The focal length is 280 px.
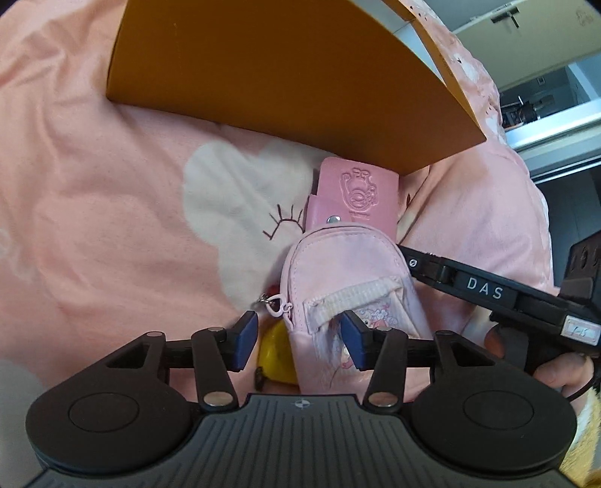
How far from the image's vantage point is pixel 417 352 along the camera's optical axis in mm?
88

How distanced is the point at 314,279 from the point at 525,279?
9.39 inches

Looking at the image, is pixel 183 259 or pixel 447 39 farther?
pixel 447 39

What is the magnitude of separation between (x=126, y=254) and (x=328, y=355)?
11.7 cm

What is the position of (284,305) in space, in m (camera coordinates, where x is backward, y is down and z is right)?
(-0.140, 0.028, -0.008)

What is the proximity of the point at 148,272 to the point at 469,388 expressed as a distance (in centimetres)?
14.5

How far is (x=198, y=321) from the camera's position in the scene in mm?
146

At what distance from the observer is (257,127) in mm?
180

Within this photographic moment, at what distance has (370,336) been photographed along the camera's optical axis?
108 mm

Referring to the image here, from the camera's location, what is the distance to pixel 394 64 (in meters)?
0.131

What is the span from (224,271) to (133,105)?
11.9 cm

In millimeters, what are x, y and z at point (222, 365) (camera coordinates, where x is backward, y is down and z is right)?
(-76, 34, -23)

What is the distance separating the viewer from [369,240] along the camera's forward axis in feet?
0.563

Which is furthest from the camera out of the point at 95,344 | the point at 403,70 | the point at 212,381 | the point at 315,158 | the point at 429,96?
the point at 315,158

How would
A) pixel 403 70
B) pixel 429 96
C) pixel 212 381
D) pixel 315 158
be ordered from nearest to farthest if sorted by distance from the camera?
pixel 212 381, pixel 403 70, pixel 429 96, pixel 315 158

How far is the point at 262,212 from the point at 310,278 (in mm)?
54

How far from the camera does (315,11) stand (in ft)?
0.309

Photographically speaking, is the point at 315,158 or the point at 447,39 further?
the point at 447,39

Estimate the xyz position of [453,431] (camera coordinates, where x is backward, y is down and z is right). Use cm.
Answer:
(-4.5, 4.0, 3.3)

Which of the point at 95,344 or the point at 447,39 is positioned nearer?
the point at 95,344

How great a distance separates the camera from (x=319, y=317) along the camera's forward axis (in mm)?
140

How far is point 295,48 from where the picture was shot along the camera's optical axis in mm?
118

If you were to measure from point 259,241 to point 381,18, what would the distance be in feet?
1.111
